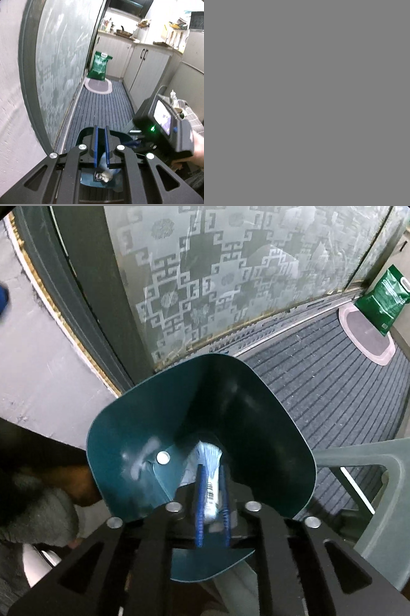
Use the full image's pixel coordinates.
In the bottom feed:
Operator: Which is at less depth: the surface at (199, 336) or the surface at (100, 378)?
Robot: surface at (100, 378)
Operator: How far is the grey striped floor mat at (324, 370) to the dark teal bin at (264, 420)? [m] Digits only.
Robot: 0.494
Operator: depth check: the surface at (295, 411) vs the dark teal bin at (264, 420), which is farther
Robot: surface at (295, 411)
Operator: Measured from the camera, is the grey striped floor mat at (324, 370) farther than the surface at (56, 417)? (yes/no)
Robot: yes
